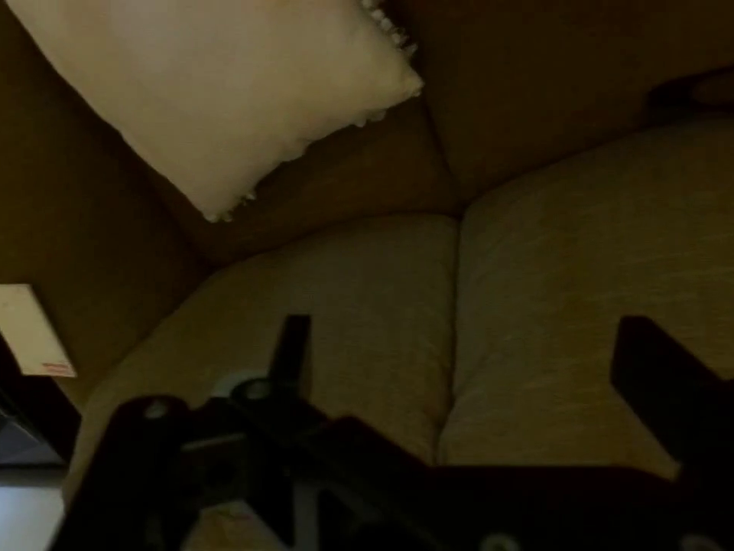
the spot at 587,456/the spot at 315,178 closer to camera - the spot at 587,456
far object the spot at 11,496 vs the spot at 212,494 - the spot at 11,496
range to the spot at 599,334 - 55.4 centimeters
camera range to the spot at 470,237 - 80.0 centimeters
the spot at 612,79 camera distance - 70.1 centimeters
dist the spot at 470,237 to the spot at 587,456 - 38.3 centimeters
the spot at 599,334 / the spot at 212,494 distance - 51.0 centimeters
